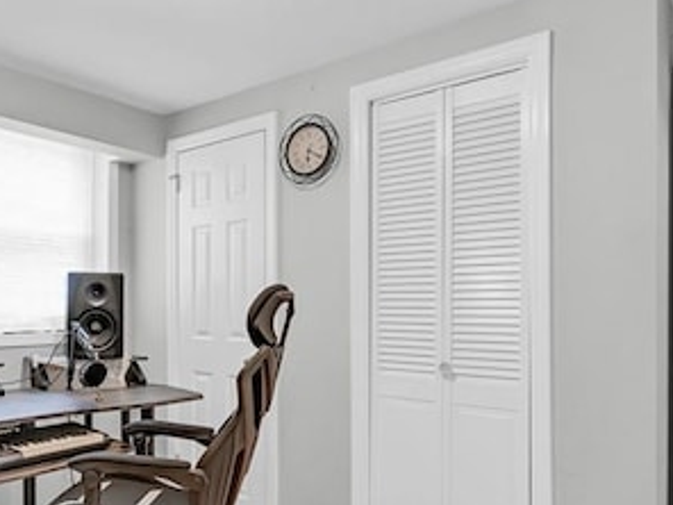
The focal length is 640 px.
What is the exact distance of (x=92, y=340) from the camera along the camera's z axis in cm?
292

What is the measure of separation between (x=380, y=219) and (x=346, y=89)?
604 mm

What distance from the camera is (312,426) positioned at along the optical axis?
9.69 feet

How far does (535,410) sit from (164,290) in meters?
2.02

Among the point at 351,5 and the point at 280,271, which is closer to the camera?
the point at 351,5

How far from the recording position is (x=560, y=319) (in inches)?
95.5

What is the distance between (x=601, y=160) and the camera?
240 cm

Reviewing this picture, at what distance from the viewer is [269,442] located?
3.07 metres

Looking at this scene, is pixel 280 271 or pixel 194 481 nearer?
pixel 194 481

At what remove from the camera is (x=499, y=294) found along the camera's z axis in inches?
102

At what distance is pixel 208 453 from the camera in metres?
1.78

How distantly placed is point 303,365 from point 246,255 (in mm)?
628

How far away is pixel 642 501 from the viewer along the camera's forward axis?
7.39 feet

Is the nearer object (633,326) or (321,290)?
(633,326)

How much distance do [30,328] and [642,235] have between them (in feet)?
8.89

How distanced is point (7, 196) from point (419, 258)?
2.05 m

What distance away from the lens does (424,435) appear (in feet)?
8.86

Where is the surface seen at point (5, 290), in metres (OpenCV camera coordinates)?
(-1.68, 0.19, 3.01)

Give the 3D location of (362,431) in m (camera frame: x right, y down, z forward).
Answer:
(0.10, 0.78, 2.82)

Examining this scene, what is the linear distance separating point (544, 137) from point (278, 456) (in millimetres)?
1779

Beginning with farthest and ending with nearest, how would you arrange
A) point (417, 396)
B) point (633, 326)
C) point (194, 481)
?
point (417, 396) > point (633, 326) > point (194, 481)

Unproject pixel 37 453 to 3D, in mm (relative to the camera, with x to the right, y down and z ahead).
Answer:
(-1090, 737, 2140)

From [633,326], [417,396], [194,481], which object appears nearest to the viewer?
[194,481]
